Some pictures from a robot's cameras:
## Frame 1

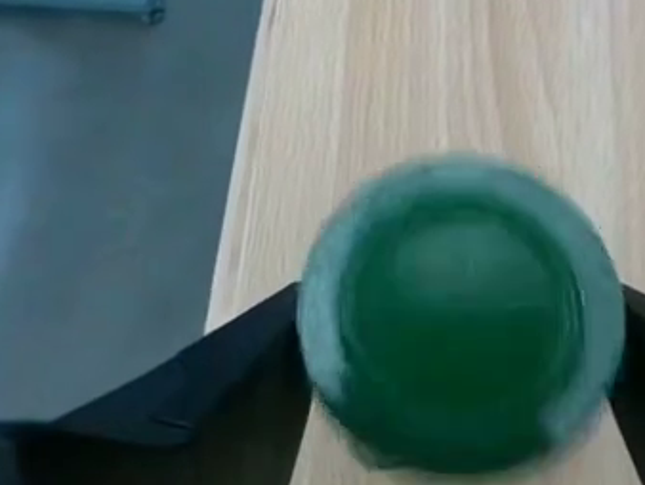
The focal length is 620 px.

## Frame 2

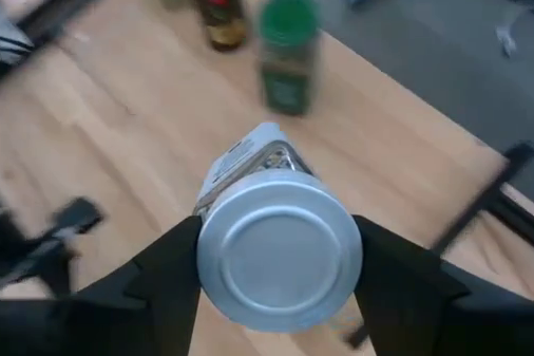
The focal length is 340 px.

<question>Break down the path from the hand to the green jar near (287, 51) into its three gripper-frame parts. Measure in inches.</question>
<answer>Your fingertips get to the green jar near (287, 51) if you move the hand 1 in to the right, 2 in up and 6 in forward.</answer>
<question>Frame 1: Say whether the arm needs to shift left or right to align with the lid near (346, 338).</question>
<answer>To grasp the lid near (346, 338), the jaws have to slide left.</answer>
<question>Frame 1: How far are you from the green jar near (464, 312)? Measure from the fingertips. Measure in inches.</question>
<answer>Measured from the fingertips, the green jar near (464, 312) is 1 in away.</answer>
